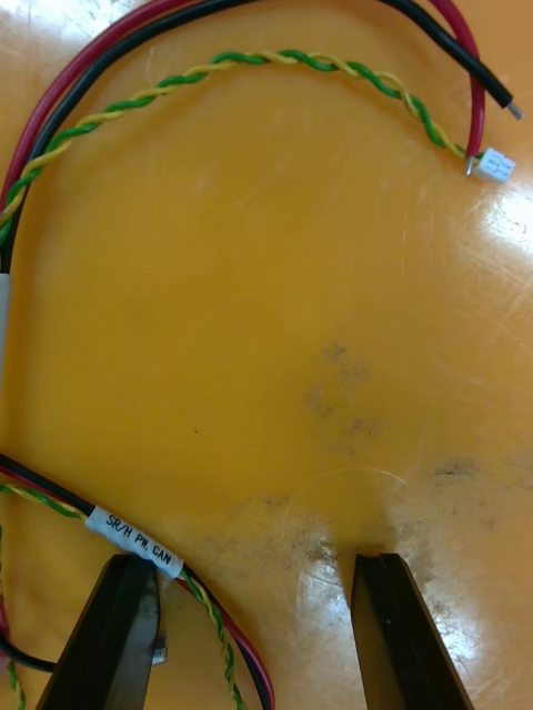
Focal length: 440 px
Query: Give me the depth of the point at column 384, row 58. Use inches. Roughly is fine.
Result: 3
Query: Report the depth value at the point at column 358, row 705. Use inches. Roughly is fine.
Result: 4
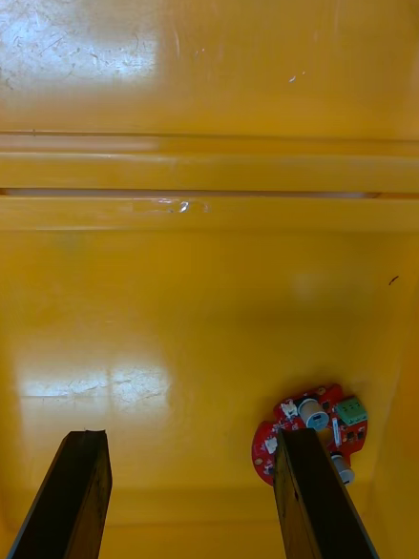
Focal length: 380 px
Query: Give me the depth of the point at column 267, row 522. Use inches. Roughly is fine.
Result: 13
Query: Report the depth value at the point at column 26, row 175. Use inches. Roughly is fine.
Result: 6
